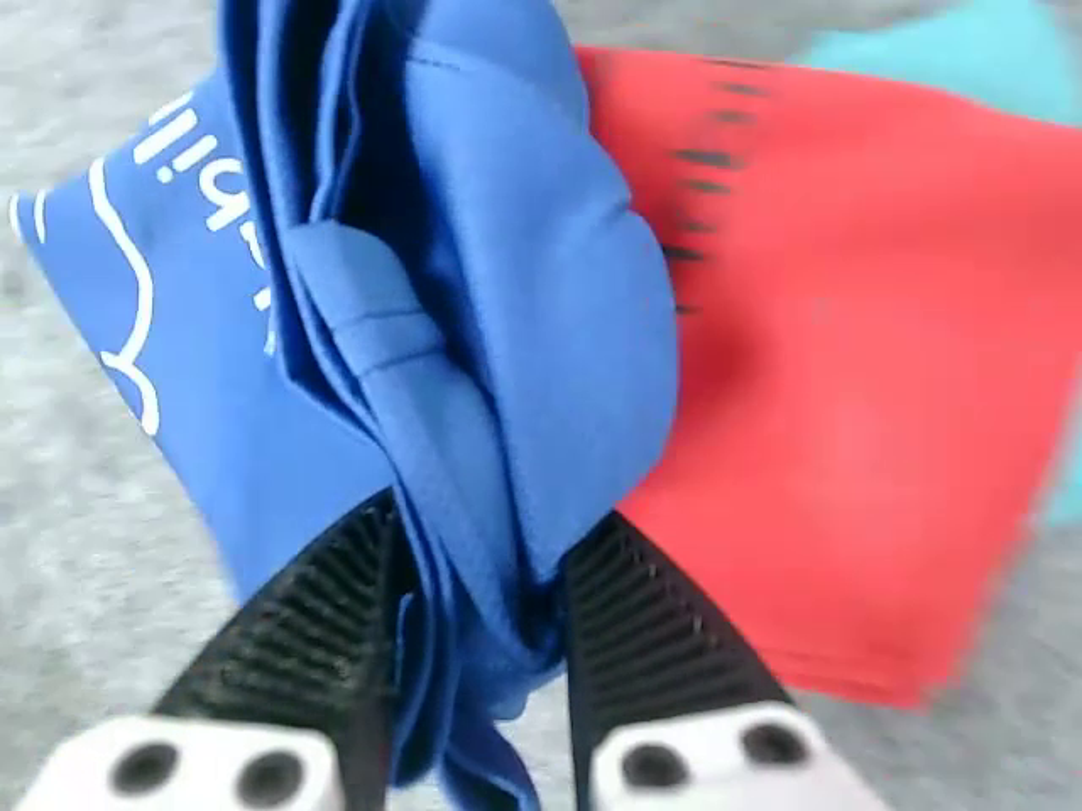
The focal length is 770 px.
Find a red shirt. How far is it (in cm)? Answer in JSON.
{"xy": [812, 374], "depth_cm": 17.9}
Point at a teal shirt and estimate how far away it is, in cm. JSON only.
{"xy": [947, 41], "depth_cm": 19.3}
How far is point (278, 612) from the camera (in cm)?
9.6
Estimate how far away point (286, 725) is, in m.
0.080
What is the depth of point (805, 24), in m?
0.200
